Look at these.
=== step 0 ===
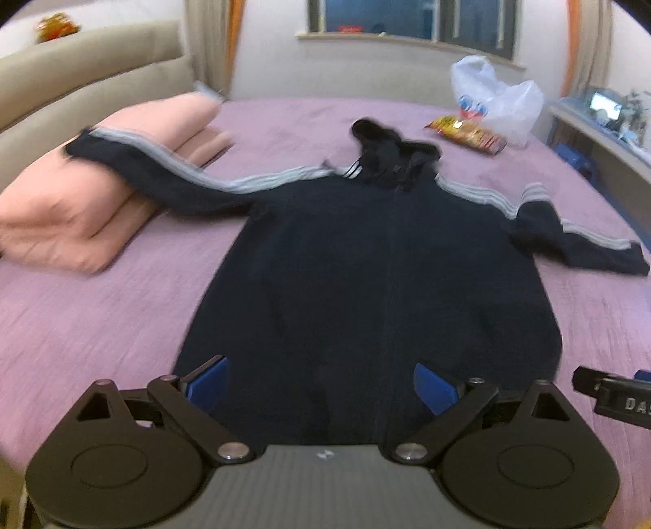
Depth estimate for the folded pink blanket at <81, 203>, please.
around 0.406 meters
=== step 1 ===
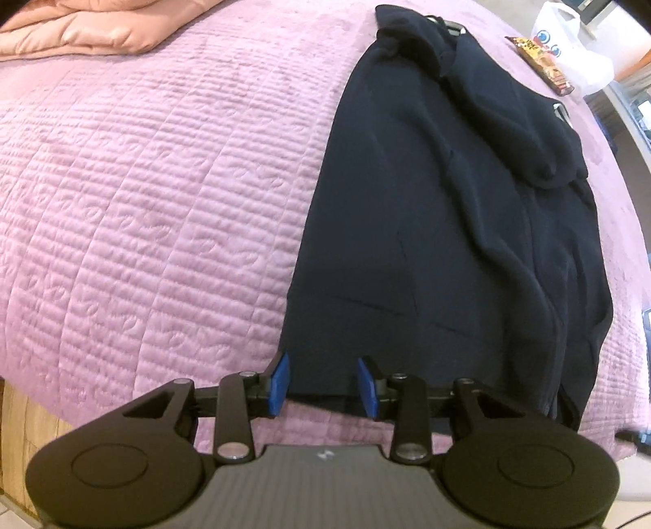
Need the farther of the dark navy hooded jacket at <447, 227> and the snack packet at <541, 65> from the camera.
the snack packet
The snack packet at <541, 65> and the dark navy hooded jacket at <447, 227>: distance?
around 0.931 meters
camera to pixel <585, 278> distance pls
around 0.300 meters
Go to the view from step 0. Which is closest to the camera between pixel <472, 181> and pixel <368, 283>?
pixel <368, 283>
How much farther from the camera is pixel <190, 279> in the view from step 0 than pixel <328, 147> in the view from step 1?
0.189 meters
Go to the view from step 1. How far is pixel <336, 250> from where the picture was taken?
around 0.196 meters
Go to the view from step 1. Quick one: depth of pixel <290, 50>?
around 0.285 meters
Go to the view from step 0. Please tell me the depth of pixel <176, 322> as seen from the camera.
around 0.367 meters
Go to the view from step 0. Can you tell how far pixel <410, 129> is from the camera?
around 0.944 meters
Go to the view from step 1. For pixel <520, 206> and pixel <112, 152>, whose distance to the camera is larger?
pixel <520, 206>
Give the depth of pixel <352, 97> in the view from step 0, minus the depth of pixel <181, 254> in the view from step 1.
1.698 meters
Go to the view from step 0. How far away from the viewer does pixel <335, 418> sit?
around 0.262 meters
